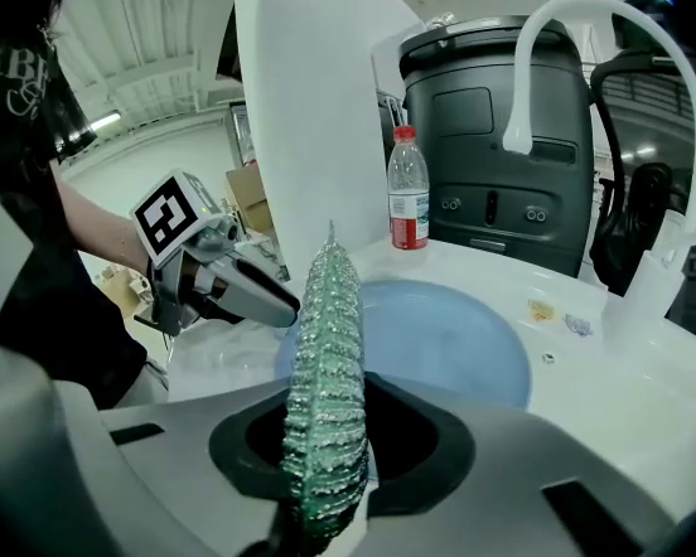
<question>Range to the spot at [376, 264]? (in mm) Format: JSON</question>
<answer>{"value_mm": 356}</answer>
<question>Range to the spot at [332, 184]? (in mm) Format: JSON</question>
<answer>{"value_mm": 357}</answer>
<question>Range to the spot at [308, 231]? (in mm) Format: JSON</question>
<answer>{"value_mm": 362}</answer>
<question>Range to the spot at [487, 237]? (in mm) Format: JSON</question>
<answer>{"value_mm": 462}</answer>
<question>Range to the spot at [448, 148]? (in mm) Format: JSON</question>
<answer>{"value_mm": 432}</answer>
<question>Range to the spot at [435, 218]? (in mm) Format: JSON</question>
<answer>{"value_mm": 553}</answer>
